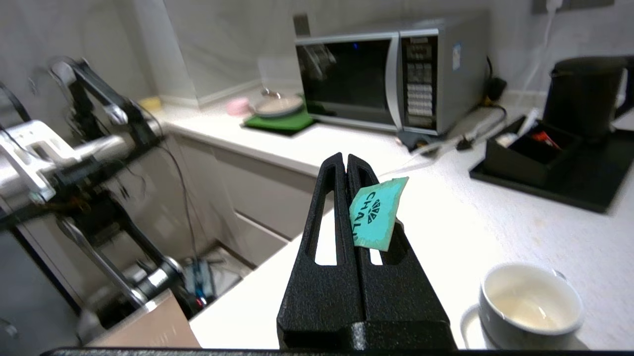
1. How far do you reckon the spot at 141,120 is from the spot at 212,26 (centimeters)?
It's about 57.6 centimeters.
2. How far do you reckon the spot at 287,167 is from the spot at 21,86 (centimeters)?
It's about 143.2 centimeters.
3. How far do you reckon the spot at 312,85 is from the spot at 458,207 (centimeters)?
It's about 63.2 centimeters.
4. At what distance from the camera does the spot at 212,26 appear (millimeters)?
Maybe 1501 millimeters.
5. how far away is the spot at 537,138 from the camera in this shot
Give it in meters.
Looks like 0.650 meters.
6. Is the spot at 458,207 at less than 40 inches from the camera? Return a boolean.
True
